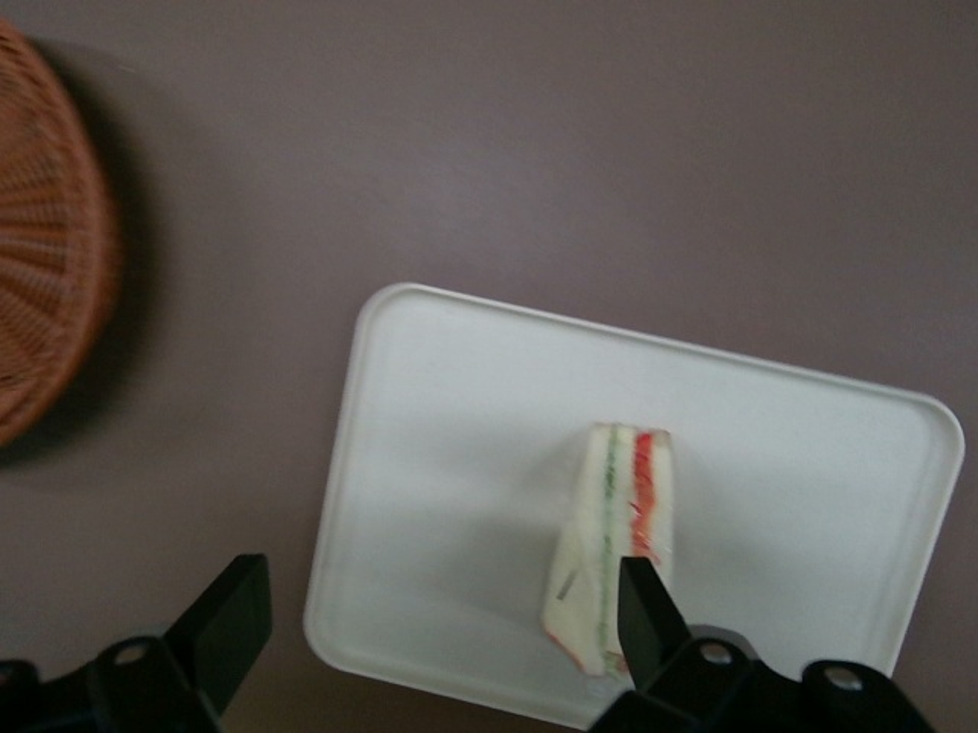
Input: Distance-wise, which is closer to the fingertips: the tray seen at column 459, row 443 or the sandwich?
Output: the sandwich
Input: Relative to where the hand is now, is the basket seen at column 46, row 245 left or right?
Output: left
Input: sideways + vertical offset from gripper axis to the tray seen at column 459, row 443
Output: left 9 mm, down 29 mm
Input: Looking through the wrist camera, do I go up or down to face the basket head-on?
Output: up
